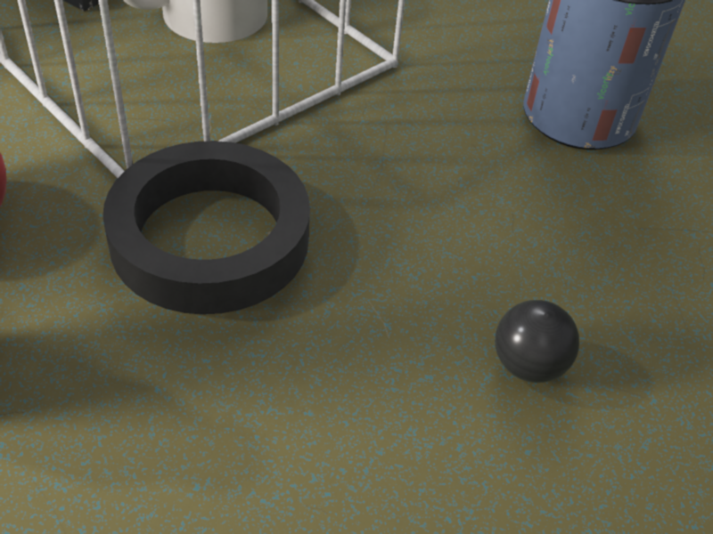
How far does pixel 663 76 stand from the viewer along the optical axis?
61.8cm

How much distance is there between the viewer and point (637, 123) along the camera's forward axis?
55.8 centimetres

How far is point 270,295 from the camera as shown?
1.506 ft

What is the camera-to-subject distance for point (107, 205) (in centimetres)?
46.3

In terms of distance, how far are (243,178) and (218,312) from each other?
8.8cm

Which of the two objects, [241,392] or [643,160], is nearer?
[241,392]

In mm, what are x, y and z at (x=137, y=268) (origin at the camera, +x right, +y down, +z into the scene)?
(-107, 1, 437)

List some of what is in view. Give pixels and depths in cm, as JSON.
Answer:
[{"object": "ball", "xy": [536, 341], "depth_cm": 40.7}]

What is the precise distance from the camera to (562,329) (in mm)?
410

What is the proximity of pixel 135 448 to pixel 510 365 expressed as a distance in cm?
17.5

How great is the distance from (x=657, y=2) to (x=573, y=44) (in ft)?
0.166

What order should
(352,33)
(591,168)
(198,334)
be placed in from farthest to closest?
(352,33) > (591,168) > (198,334)

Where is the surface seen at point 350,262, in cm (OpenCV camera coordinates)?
(-0.3, -0.2, 48.0)

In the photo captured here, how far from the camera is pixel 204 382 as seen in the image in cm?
42.2

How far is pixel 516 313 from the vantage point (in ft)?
1.370

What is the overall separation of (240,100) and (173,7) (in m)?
0.090

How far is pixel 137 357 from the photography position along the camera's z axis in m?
0.429

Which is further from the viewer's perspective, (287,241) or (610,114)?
(610,114)
